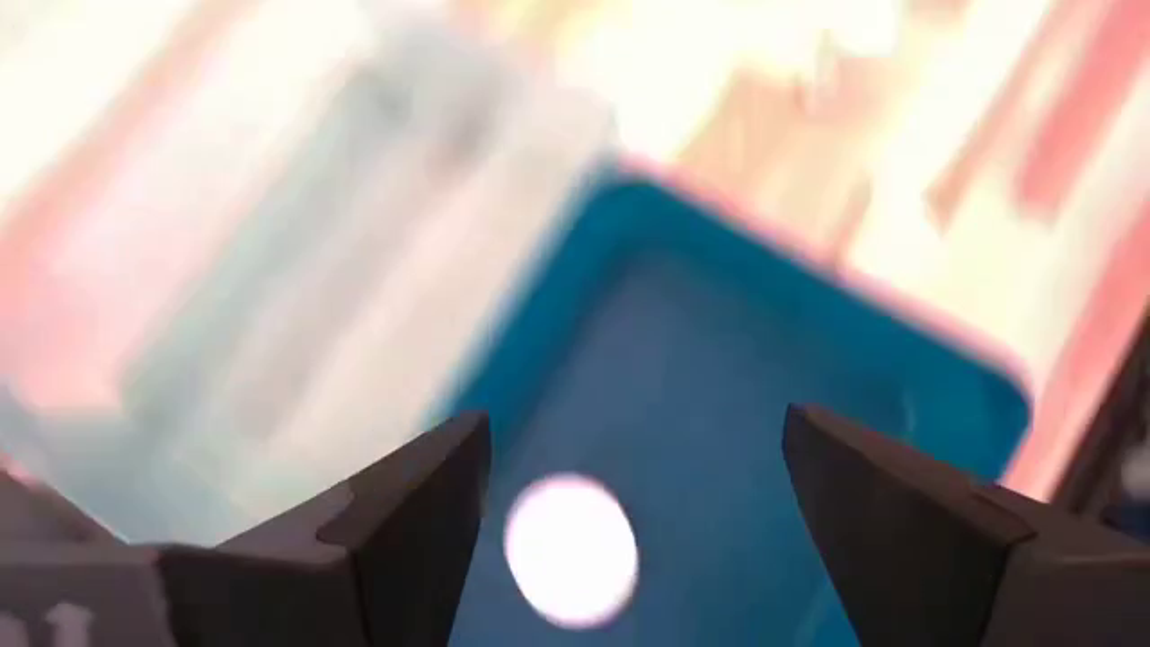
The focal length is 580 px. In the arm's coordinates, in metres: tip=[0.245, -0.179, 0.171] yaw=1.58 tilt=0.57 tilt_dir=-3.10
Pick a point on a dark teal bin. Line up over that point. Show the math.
Dark teal bin: at (676, 331)
Spot straight below the gripper: (612, 448)
Gap right in the picture ≈ 0.034 m
Gap up in the picture ≈ 0.059 m
Picture right, in the arm's axes = (cos(yaw), sin(yaw)) = (cos(1.58), sin(1.58)) = (-0.009, 1.000)
Picture up, in the arm's axes = (-sin(yaw), cos(yaw)) = (-1.000, -0.009)
Move = gap right × picture right + gap up × picture up = 0.034 × (-0.009, 1.000) + 0.059 × (-1.000, -0.009) = (-0.059, 0.033) m
New position = tip + move = (0.245, -0.179) + (-0.059, 0.033) = (0.186, -0.146) m
Length of the move = √((-0.059)² + 0.033²) = 0.068 m
Lined up before the move (within 0.02 m)? 0.068 ≥ 0.02, so no
